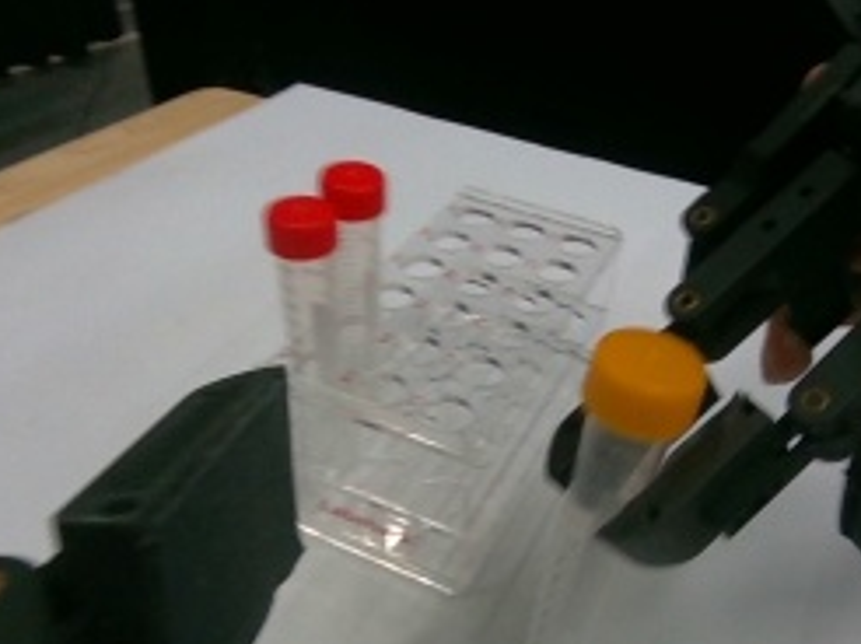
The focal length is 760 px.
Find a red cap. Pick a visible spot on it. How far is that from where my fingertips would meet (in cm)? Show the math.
Where the fingertips would meet: pixel (565, 440), depth ≈ 11.4 cm
Red cap: pixel (302, 215), depth ≈ 21.5 cm
Forward = object depth − fingertip depth = 21.5 − 11.4 = 10.1 cm
Right of the fingertips ≈ -6.5 cm
Down from the fingertips ≈ -5.7 cm
Total distance = √(forward² + right² + down²) = √(10.1² + (-6.5)² + (-5.7)²) = 13.3 cm
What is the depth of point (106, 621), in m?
0.072
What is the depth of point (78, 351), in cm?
35.5
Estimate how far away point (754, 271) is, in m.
0.167
